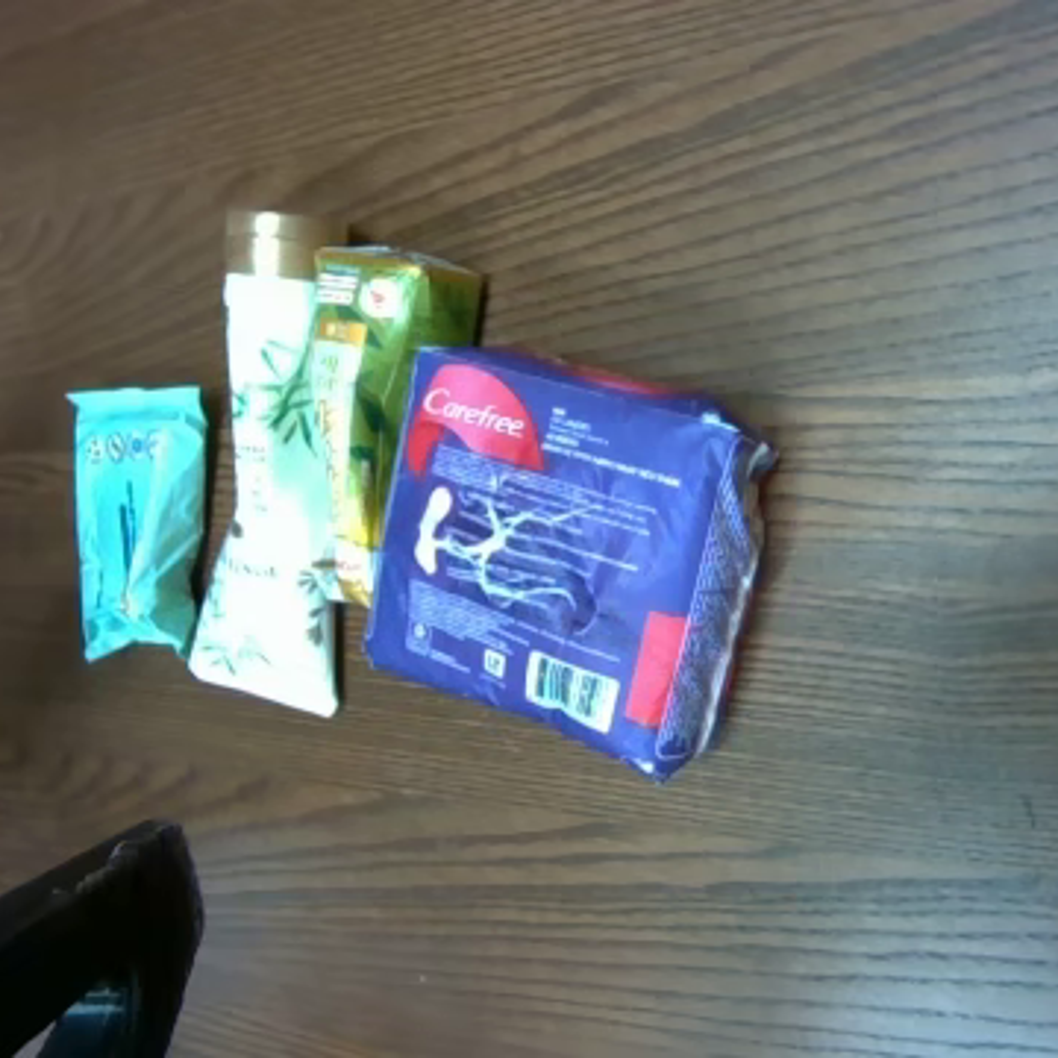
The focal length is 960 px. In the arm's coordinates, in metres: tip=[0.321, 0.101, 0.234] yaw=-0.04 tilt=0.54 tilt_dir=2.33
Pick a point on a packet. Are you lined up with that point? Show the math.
Packet: at (136, 424)
Going straight down, the gripper lands at: (935, 589)
Offset right in the image ≈ -0.358 m
Offset up in the image ≈ 0.058 m
Image right, in the arm's axes = (cos(yaw), sin(yaw)) = (cos(-0.04), sin(-0.04)) = (0.999, -0.040)
Image up, in the arm's axes = (-sin(yaw), cos(yaw)) = (0.040, 0.999)
Move = offset right * image right + offset up * image up = -0.358 * (0.999, -0.040) + 0.058 * (0.040, 0.999) = (-0.355, 0.072) m
Goal = tip + move = (0.321, 0.101) + (-0.355, 0.072) = (-0.034, 0.173) m
Distance to move = sqrt((-0.355)^2 + 0.072^2) = 0.362 m
Lined up (within 0.02 m)? 0.362 >= 0.02, so no
